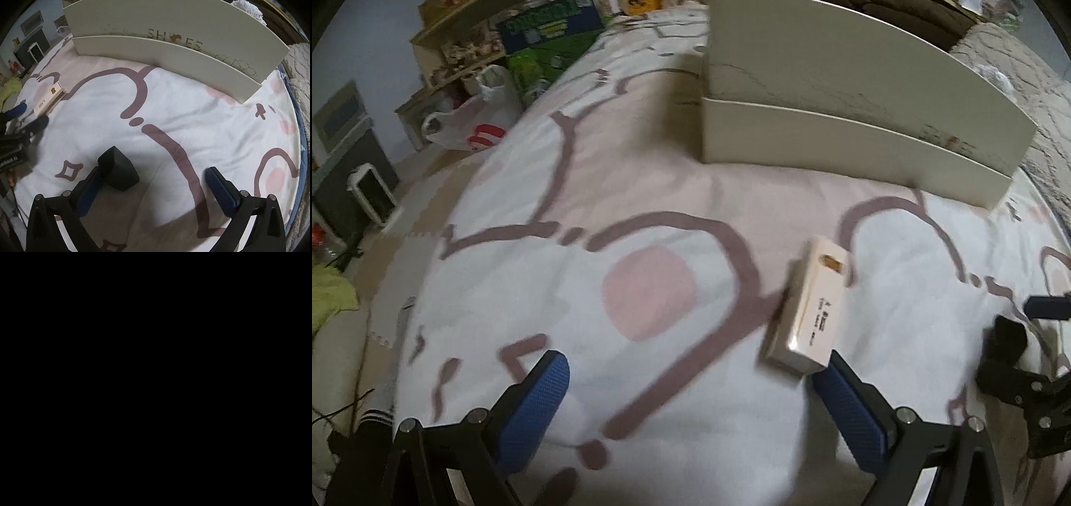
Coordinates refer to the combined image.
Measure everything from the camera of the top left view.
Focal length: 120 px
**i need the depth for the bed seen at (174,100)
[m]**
0.13 metres

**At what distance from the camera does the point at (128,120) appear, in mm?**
116 millimetres

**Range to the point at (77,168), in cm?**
10 centimetres

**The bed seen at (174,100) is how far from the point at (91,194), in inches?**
5 inches

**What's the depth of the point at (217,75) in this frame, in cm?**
12 centimetres

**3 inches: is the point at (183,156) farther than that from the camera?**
Yes

